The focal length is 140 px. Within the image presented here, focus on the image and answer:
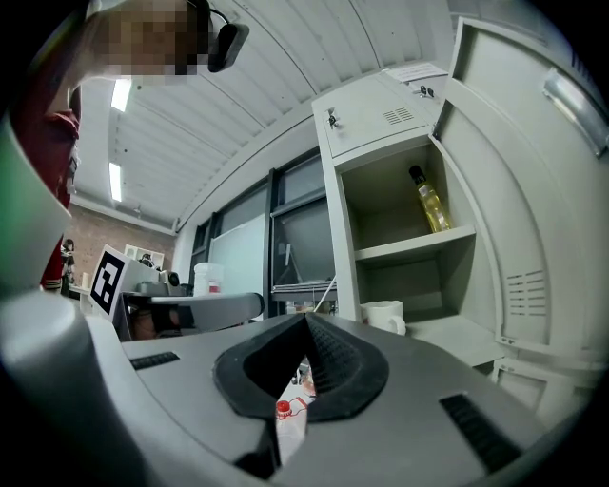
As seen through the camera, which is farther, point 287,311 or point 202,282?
point 287,311

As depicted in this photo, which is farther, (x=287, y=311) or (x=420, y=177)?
(x=287, y=311)

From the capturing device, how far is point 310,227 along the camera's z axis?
4.549 feet

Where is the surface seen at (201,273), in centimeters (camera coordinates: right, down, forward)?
(-94.4, 28.9, 110.7)

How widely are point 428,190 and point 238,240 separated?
6.769 ft

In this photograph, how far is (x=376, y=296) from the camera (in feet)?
1.868

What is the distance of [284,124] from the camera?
136.6 centimetres

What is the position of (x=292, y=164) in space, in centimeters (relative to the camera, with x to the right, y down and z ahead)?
(-17.5, -100.1, 171.8)

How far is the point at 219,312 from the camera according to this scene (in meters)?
0.106

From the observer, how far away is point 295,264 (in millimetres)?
1436

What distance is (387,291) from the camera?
54.8 cm

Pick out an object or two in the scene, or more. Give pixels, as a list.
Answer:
- red-capped bottle (283,410)

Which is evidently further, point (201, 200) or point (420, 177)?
point (201, 200)

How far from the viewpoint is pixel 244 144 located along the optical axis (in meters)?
1.666

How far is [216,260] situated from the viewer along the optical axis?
217.6cm

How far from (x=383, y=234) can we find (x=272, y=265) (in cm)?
104.2

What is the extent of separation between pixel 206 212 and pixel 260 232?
6.248ft

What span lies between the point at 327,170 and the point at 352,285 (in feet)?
0.931
